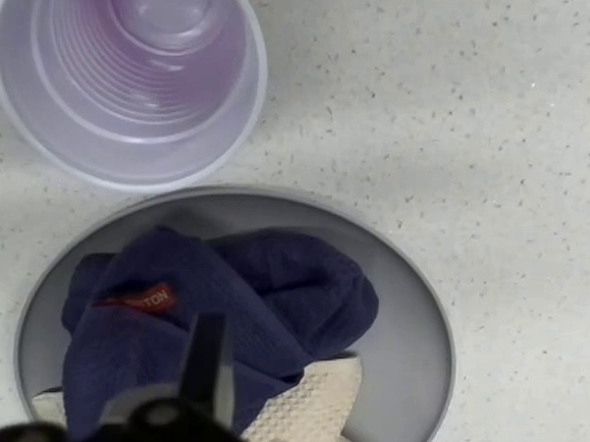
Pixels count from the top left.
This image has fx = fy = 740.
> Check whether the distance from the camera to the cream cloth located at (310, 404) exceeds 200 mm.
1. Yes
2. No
1.
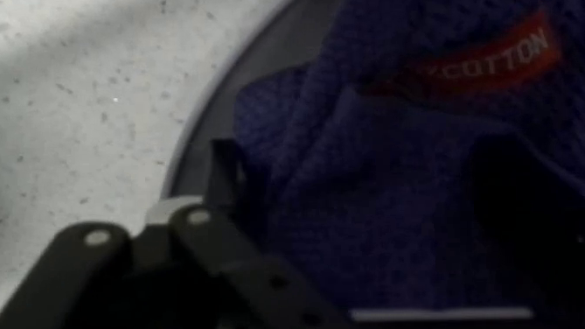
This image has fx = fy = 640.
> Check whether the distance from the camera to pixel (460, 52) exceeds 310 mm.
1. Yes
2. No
2.
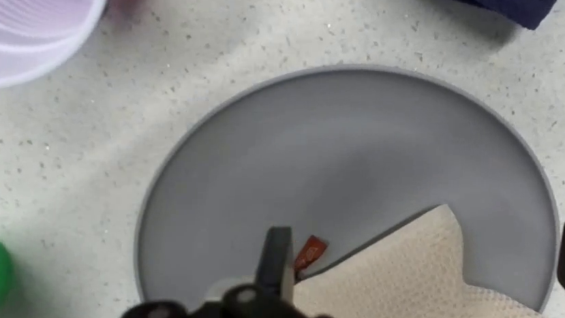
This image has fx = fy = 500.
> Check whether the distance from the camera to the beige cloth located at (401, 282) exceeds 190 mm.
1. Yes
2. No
1.
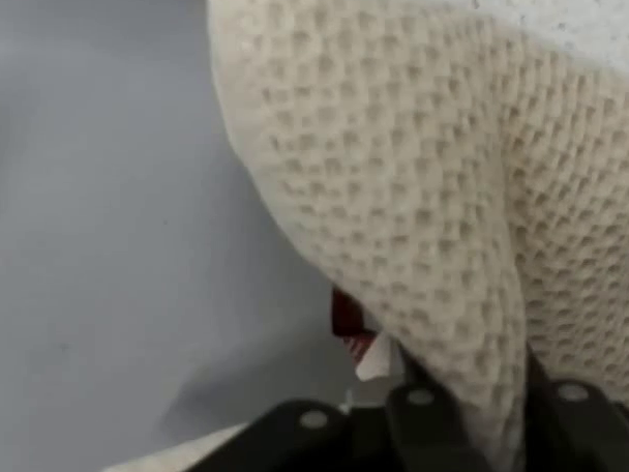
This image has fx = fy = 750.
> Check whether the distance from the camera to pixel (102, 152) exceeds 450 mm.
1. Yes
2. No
2.
